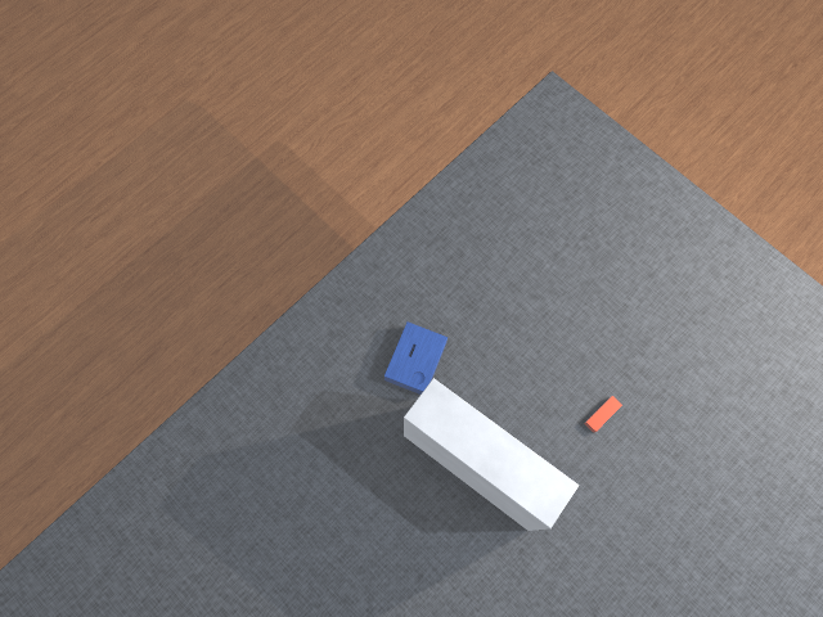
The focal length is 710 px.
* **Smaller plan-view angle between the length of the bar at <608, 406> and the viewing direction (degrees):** 45°
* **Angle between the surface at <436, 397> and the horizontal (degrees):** 0°
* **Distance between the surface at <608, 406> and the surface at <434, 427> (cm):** 34.0 cm
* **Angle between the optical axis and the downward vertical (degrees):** 18°
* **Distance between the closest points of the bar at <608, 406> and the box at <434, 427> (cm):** 12.1 cm
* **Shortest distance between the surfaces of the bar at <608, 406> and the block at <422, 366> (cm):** 25.8 cm
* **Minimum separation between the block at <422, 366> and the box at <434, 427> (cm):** 1.2 cm
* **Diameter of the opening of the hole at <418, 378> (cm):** 2.0 cm
